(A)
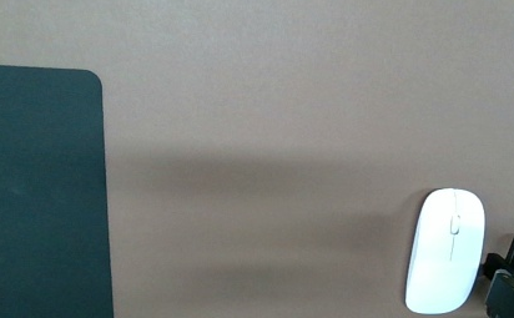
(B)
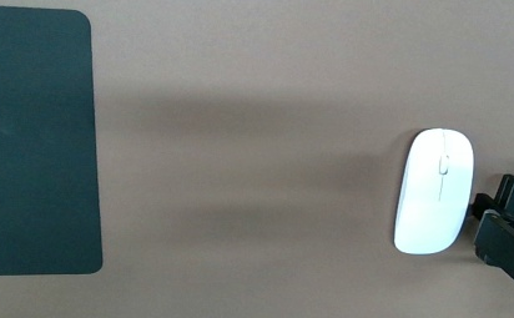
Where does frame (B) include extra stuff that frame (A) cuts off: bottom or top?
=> bottom
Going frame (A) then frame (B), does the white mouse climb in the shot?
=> yes
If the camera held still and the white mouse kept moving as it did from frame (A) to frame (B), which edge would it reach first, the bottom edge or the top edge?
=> the top edge
